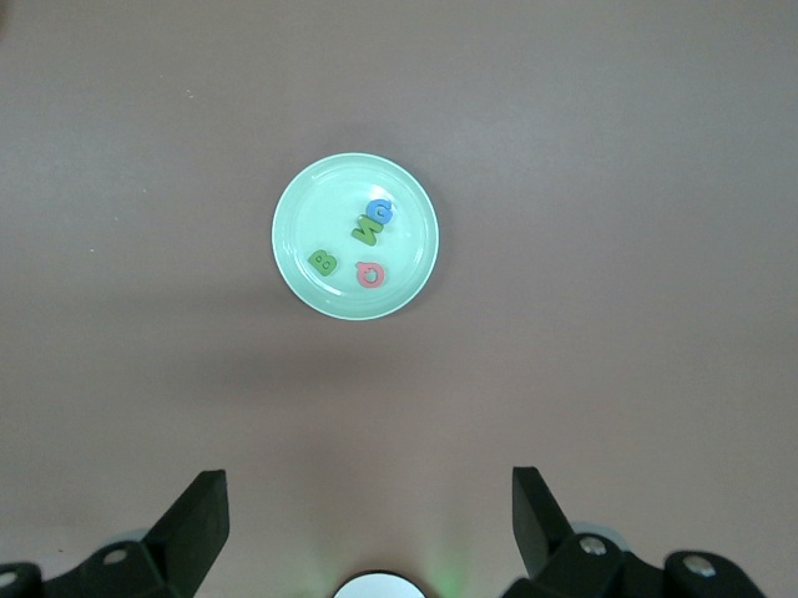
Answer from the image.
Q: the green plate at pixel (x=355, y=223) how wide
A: That'd be about 0.198 m.
